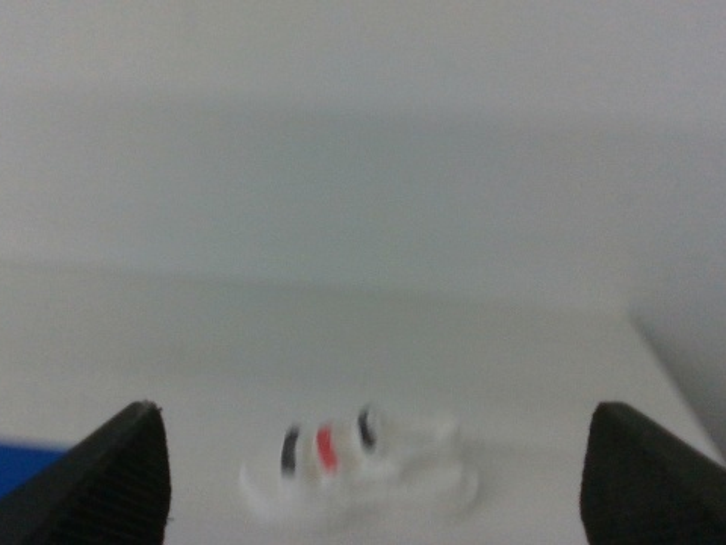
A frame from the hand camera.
The fingertips would draw level with the shoe seen at (x=356, y=459) after a forward move of 0.22 m.
